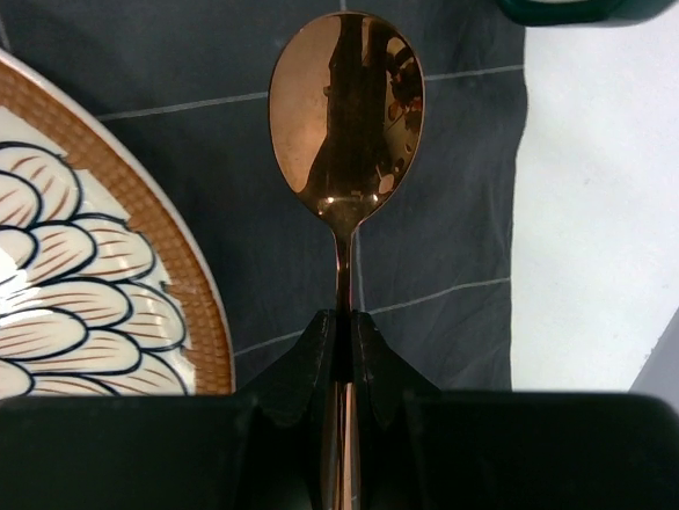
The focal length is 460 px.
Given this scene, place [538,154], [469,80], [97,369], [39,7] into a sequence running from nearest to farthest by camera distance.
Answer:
[39,7] < [97,369] < [469,80] < [538,154]

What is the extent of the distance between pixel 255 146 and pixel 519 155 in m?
0.114

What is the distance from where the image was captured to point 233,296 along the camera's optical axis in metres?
0.160

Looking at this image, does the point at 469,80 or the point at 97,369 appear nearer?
the point at 97,369

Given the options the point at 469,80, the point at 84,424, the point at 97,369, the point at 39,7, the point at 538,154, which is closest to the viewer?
the point at 84,424

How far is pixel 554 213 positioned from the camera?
0.210 meters

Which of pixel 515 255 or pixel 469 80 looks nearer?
pixel 469 80

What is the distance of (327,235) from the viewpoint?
6.58 inches

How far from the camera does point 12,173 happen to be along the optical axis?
118 millimetres

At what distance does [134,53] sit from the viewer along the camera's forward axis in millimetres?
129

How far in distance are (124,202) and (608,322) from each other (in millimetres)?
247

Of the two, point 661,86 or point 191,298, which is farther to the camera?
point 661,86

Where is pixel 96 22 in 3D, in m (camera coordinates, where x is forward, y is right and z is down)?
(0.124, -0.066, -0.063)

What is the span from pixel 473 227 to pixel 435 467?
0.165 m

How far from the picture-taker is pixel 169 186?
0.467 ft

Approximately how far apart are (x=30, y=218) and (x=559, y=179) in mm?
203

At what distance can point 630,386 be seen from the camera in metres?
0.273

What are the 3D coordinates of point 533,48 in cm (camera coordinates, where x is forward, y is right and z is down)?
(18.2, 7.8, -8.3)

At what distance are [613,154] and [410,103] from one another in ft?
0.474

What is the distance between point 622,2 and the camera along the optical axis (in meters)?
0.087

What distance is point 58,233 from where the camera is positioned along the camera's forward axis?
12.7 centimetres

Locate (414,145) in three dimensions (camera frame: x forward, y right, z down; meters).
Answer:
(0.126, 0.021, -0.030)

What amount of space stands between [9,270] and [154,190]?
55mm
